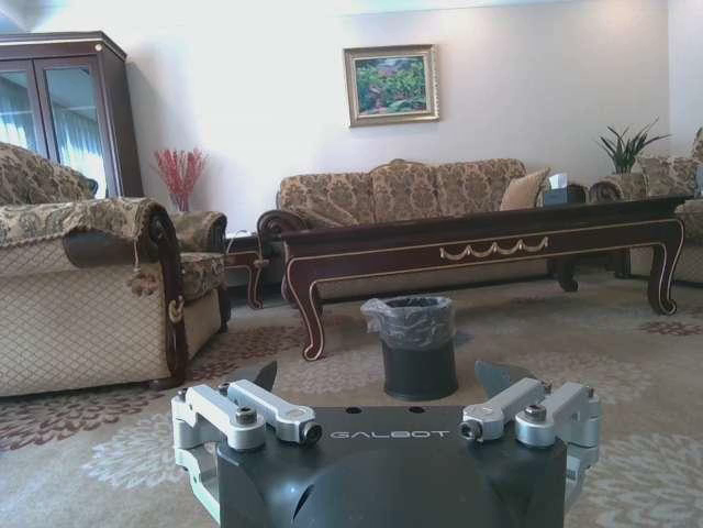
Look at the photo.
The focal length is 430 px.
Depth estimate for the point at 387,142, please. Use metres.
3.78m.
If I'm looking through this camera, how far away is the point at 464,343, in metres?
1.74m.
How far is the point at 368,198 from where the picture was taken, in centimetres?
350cm.
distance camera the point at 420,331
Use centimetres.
121cm.
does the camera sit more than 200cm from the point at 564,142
Yes.
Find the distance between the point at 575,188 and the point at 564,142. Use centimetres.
122cm.
